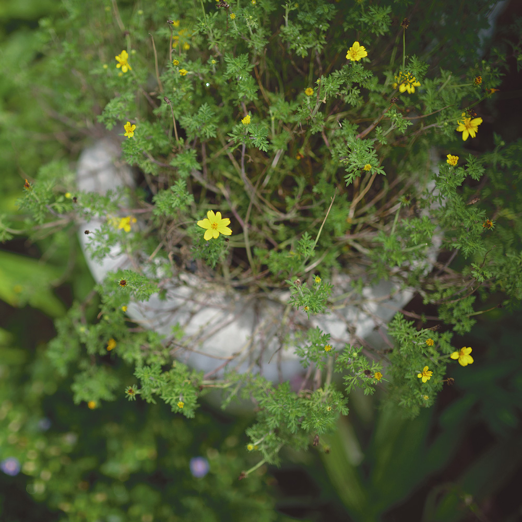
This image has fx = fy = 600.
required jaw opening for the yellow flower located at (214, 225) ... 2.8 cm
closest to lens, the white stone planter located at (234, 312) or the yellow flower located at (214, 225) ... The yellow flower
